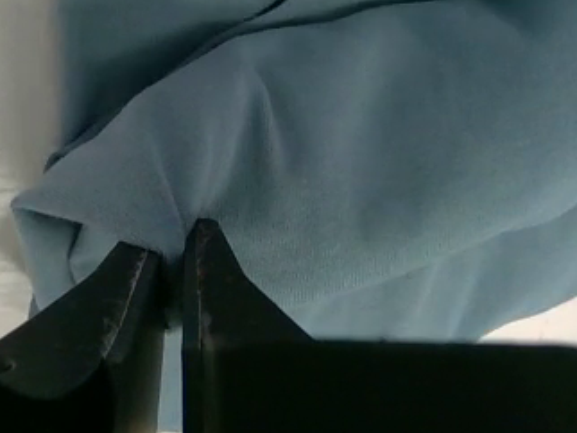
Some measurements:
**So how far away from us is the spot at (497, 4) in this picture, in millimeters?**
Its depth is about 200 mm.

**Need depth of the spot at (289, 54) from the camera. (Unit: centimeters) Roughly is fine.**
About 17 cm.

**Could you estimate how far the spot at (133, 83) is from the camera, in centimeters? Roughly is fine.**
I'd say 17 cm.

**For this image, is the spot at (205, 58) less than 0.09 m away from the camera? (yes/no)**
No

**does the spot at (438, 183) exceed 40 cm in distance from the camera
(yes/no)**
No

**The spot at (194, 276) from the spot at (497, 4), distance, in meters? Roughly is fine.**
About 0.14 m apart.

